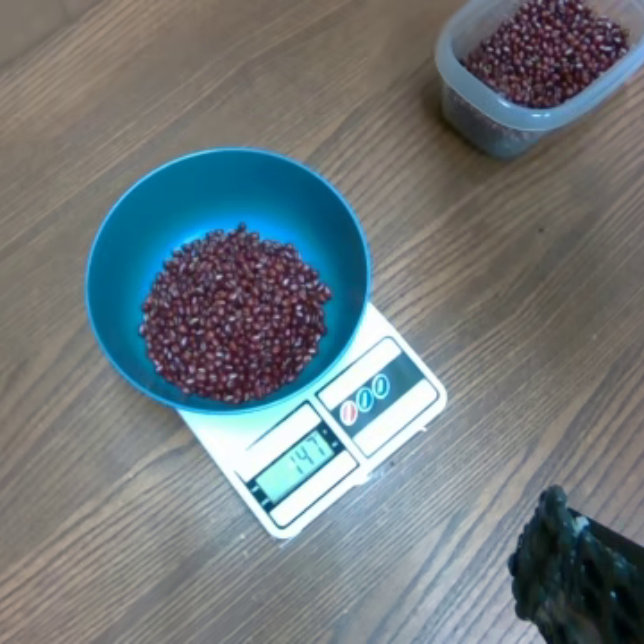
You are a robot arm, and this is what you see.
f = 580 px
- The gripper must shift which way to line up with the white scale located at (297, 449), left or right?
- Right.
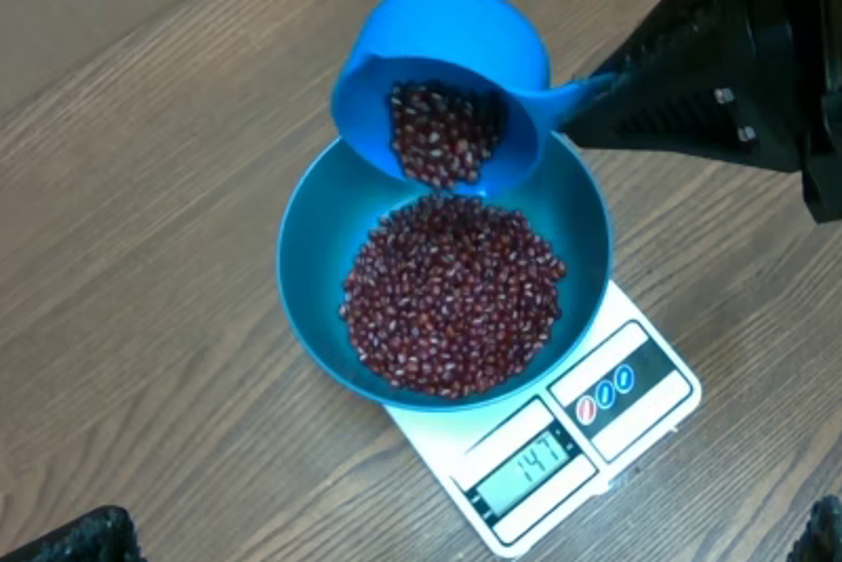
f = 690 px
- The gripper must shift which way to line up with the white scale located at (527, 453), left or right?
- Right.
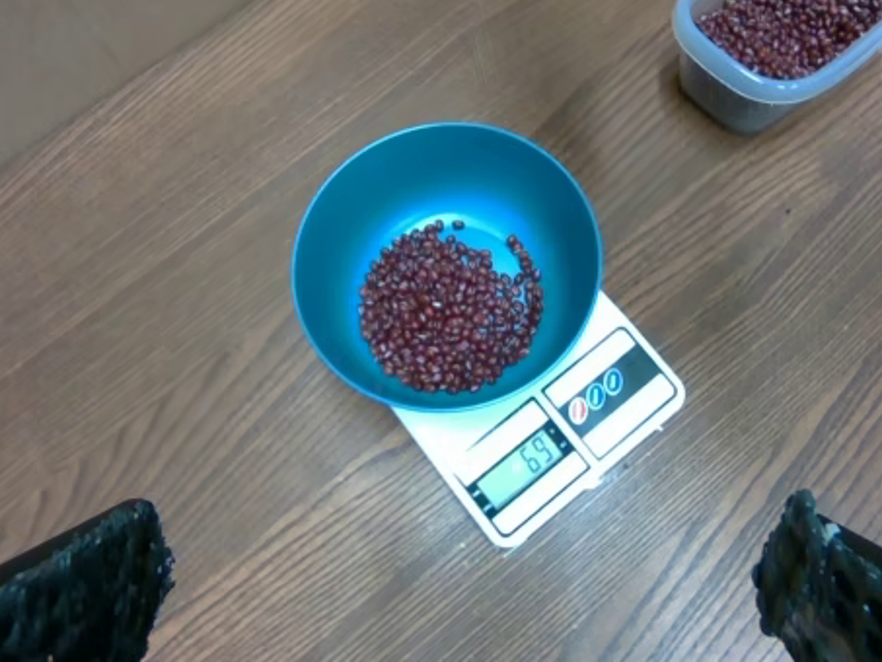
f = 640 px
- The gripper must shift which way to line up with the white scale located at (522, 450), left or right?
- Right.
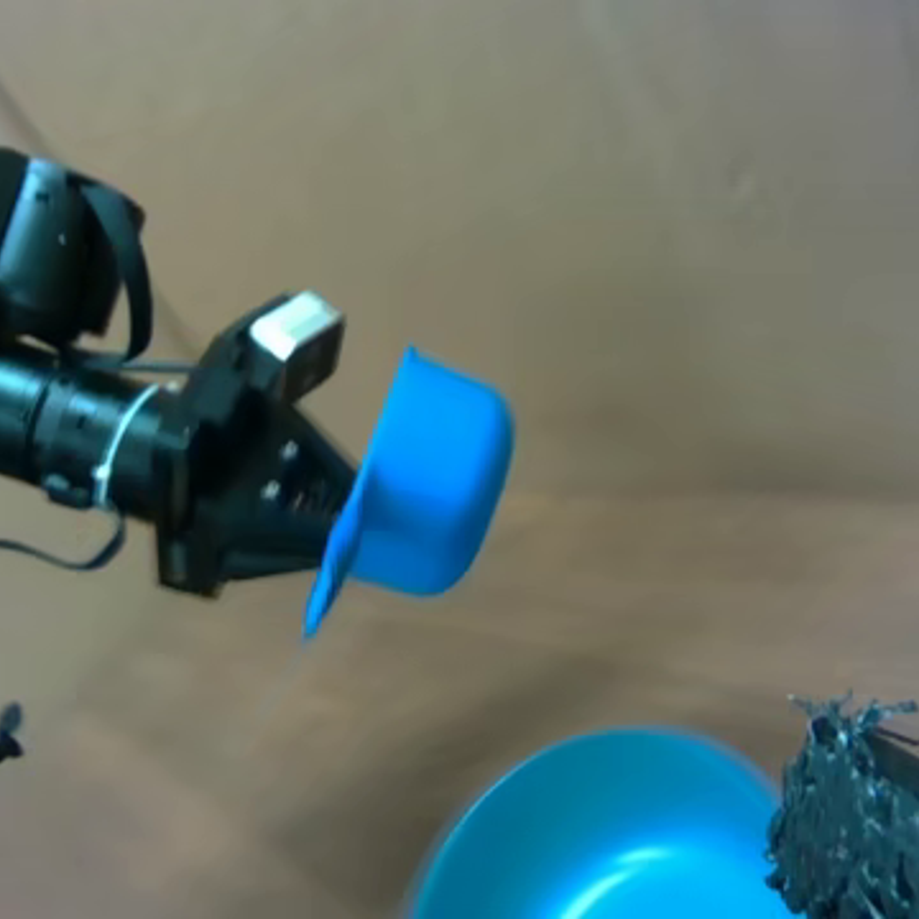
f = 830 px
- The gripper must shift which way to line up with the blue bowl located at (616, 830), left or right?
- Right.
